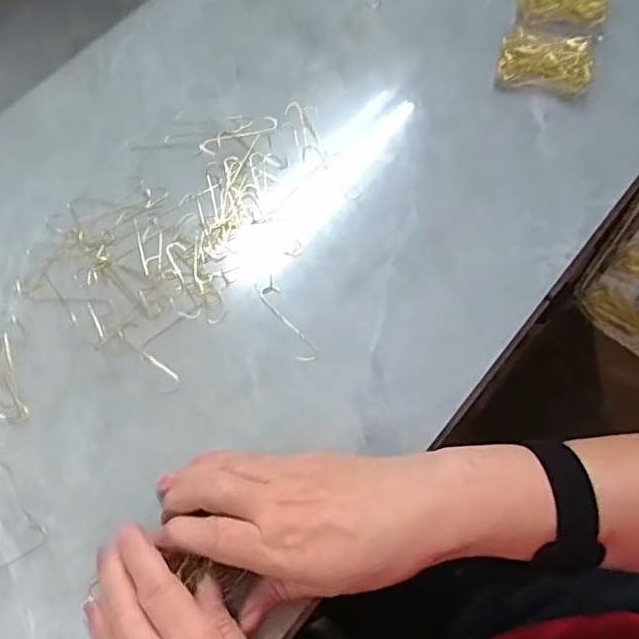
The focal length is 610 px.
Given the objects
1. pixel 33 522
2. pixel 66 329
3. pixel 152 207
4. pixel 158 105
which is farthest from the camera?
pixel 158 105

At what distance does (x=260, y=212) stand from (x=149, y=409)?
166 mm

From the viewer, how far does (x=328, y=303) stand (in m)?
0.42

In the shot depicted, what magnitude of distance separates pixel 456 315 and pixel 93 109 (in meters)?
0.34

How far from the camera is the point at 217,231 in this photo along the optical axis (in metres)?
0.45

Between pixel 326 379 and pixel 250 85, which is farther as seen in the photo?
pixel 250 85

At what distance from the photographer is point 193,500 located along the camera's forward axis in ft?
1.07

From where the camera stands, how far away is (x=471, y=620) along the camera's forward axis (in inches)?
19.63

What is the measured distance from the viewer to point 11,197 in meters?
0.46

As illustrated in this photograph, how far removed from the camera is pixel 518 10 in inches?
21.28

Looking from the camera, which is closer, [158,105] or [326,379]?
[326,379]

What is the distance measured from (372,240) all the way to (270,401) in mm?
142

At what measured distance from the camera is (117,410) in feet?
1.29

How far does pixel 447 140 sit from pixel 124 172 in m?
0.26

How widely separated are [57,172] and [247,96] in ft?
0.55

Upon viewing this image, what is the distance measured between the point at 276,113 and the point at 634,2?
341mm

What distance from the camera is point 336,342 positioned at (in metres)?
0.41

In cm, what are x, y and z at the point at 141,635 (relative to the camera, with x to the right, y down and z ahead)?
(-8.6, 15.2, 29.5)

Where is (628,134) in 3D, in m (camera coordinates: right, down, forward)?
(0.242, -0.146, 0.490)

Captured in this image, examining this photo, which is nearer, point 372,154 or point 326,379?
point 326,379

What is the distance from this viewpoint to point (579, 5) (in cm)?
53.4

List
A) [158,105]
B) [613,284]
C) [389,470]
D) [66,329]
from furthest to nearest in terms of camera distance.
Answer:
[613,284], [158,105], [66,329], [389,470]

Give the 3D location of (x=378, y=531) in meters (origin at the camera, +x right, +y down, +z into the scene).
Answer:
(0.029, 0.106, 0.312)
